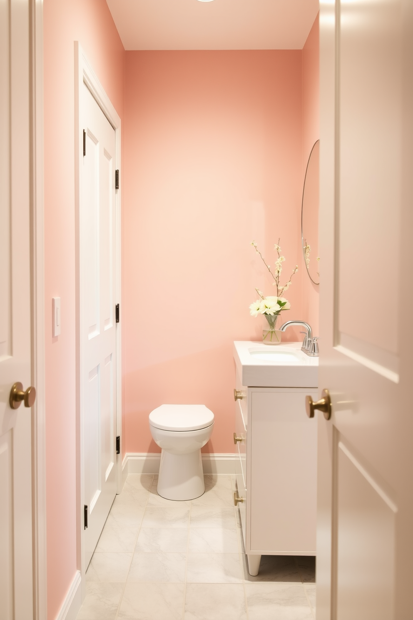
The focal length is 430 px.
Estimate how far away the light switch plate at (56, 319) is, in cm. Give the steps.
Edges: (56, 297), (56, 336)
Physical size ≈ 12.9 cm
Size in the image = 336 − 297 = 39 px
Depth = focal length × physical size ÷ size in the image = 430 × 12.9 ÷ 39 = 142.2 cm
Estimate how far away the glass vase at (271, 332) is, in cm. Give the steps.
Edges: (270, 314), (270, 344)
Physical size ≈ 17.6 cm
Size in the image = 344 − 314 = 30 px
Depth = focal length × physical size ÷ size in the image = 430 × 17.6 ÷ 30 = 252.3 cm
